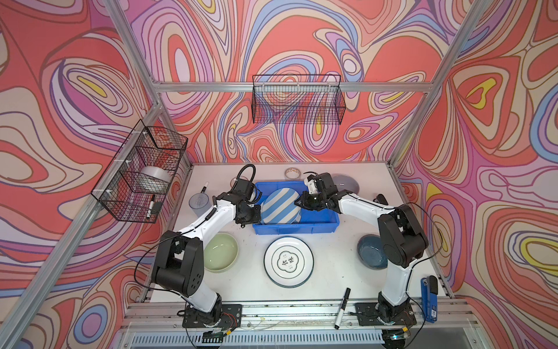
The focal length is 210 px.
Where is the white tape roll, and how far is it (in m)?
(156, 179), 0.704 m
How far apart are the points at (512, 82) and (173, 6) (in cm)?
110.4
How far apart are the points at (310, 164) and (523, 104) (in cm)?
85.2
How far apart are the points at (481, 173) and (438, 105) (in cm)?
38.2
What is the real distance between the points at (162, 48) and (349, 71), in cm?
75.9
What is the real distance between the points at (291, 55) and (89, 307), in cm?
109.2
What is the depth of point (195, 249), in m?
0.446
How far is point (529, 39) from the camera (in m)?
0.583
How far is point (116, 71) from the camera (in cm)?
73.7
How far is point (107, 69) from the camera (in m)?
0.694
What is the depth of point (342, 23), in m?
0.792
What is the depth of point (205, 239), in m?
0.508
